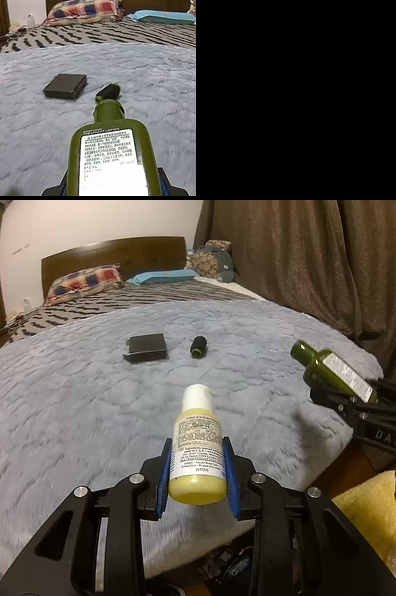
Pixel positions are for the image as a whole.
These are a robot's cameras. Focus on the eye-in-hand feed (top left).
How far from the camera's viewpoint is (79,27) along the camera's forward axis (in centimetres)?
136.1

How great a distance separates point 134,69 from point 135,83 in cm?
8.4

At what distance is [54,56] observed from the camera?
664 millimetres

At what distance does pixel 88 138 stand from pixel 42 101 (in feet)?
0.968

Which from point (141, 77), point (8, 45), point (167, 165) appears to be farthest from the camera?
point (8, 45)

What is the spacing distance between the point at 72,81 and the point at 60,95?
0.042 meters

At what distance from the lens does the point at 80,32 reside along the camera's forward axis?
1177 mm

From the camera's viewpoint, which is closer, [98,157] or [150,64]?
[98,157]

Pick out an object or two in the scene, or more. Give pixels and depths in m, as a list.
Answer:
- dark green lotion bottle (113, 185): 0.079 m

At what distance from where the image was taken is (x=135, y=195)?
0.238ft

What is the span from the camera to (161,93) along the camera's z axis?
0.360 m

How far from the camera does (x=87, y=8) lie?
4.781 ft

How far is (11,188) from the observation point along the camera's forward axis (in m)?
0.195

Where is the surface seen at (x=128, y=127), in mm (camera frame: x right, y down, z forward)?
(17, 17, 106)

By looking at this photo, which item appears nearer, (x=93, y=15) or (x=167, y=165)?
(x=167, y=165)

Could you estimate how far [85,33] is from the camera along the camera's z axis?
110.2cm

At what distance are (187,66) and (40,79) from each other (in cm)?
41.2

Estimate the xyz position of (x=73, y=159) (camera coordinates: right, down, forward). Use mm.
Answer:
(-14, 33, 96)
